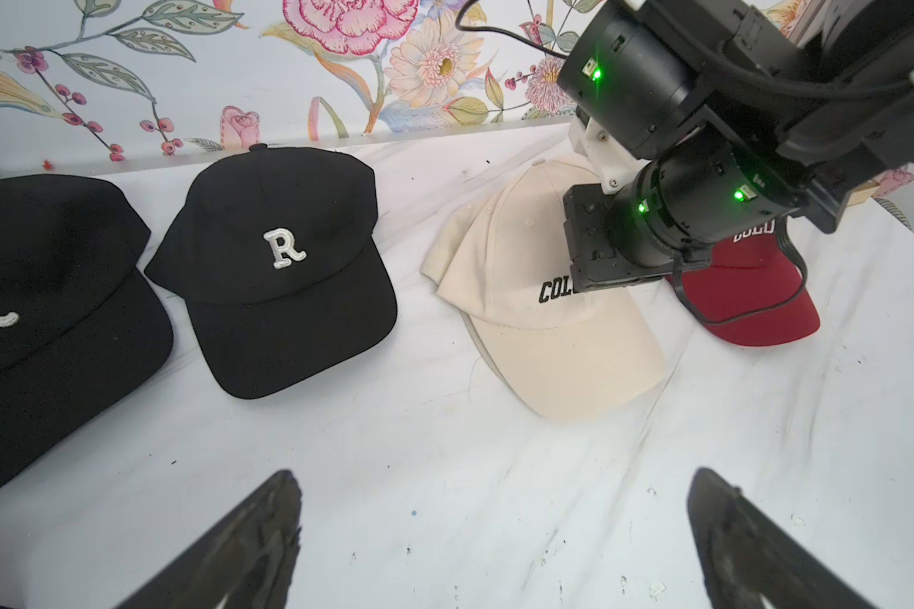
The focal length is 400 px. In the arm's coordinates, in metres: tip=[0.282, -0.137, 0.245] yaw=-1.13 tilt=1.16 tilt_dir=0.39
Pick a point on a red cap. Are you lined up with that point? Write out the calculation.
Red cap: pixel (749, 279)
Going straight down, the gripper lands at: (456, 572)
Offset right in the image ≈ 0.293 m
Offset up in the image ≈ 0.236 m
Image right, in the arm's axes = (cos(yaw), sin(yaw)) = (cos(-1.13), sin(-1.13)) = (0.427, -0.904)
Image up, in the arm's axes = (-sin(yaw), cos(yaw)) = (0.904, 0.427)
Move = offset right × image right + offset up × image up = 0.293 × (0.427, -0.904) + 0.236 × (0.904, 0.427) = (0.338, -0.164) m
Target = tip + move = (0.282, -0.137) + (0.338, -0.164) = (0.620, -0.301) m
Distance to move = √(0.338² + (-0.164)²) = 0.376 m
Lined up (within 0.02 m)? 0.376 ≥ 0.02, so no
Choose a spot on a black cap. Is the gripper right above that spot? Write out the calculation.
Black cap: pixel (268, 259)
Going straight down, the gripper lands at: (456, 572)
Offset right in the image ≈ -0.176 m
Offset up in the image ≈ 0.199 m
Image right, in the arm's axes = (cos(yaw), sin(yaw)) = (cos(-1.13), sin(-1.13)) = (0.427, -0.904)
Image up, in the arm's axes = (-sin(yaw), cos(yaw)) = (0.904, 0.427)
Move = offset right × image right + offset up × image up = -0.176 × (0.427, -0.904) + 0.199 × (0.904, 0.427) = (0.105, 0.244) m
Target = tip + move = (0.282, -0.137) + (0.105, 0.244) = (0.387, 0.107) m
Distance to move = √(0.105² + 0.244²) = 0.266 m
Lined up (within 0.02 m)? 0.266 ≥ 0.02, so no
